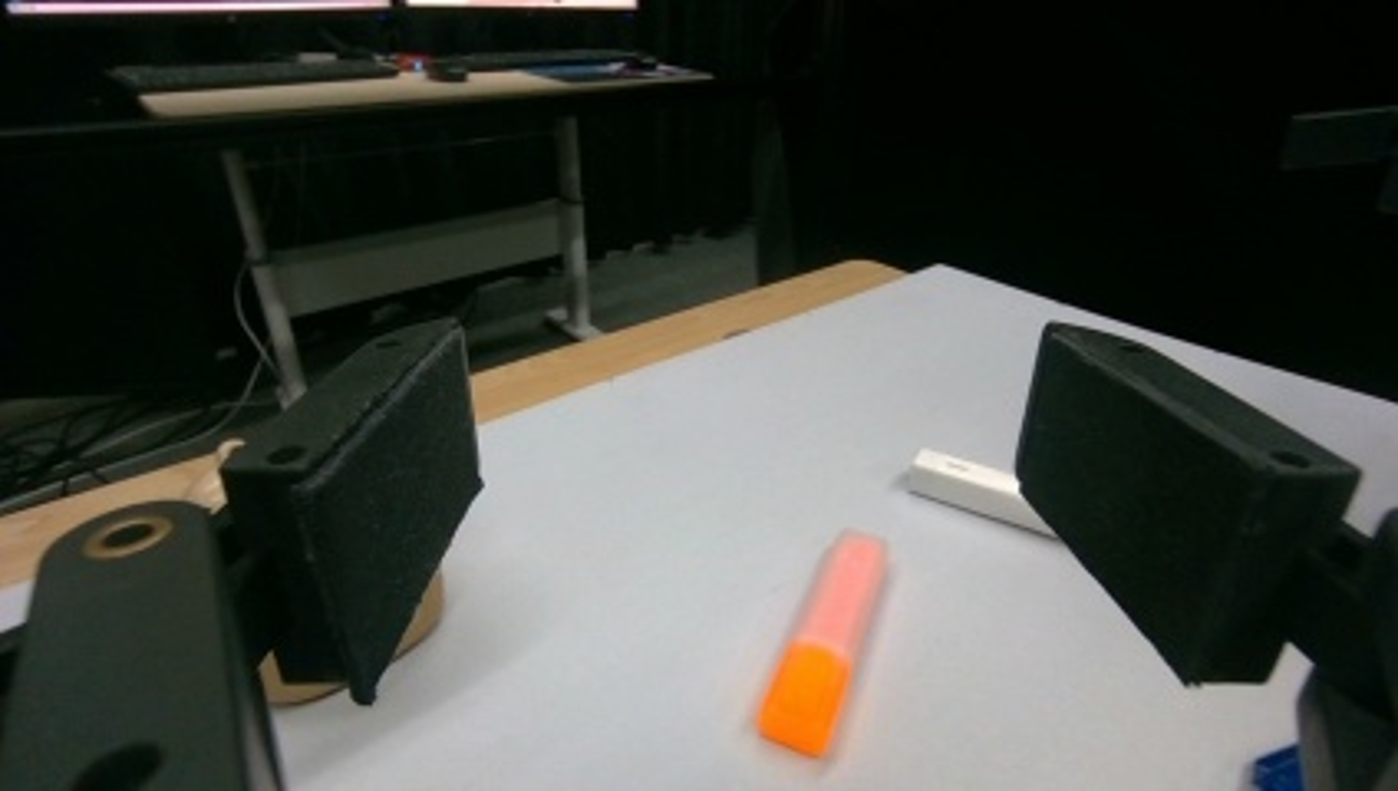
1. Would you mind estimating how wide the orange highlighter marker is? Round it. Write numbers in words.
Three centimetres.
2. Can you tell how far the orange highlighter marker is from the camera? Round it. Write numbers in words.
Twenty-six centimetres.
